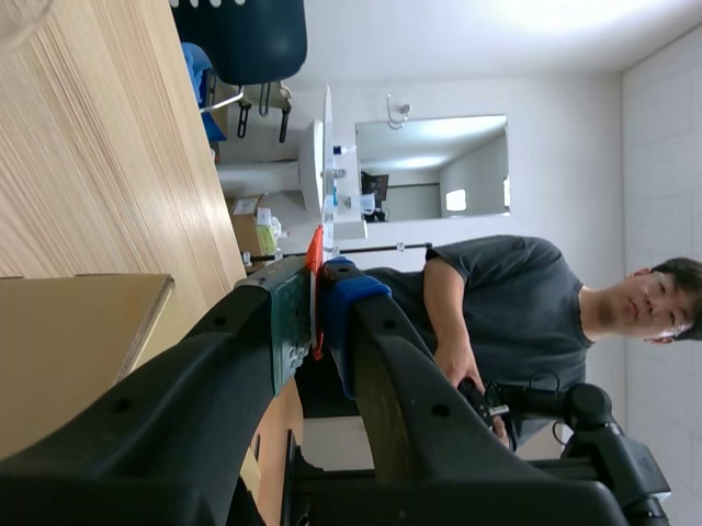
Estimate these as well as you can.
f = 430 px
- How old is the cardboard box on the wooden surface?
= Can't tell from the photo.
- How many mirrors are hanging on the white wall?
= There is one mirror on the wall.
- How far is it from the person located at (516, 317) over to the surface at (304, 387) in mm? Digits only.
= 572
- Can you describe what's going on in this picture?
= In a sideways view of a white-walled room, dark gripper jaws hold a small red item beside a wooden surface, while a person in a dark T-shirt stands nearby with a hand on some black equipment.
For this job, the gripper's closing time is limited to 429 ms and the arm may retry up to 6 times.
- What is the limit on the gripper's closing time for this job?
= The gripper's closing time is limited to 429 ms.
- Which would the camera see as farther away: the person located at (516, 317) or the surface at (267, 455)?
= person located at (516, 317)
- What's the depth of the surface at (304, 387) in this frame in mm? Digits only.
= 1123
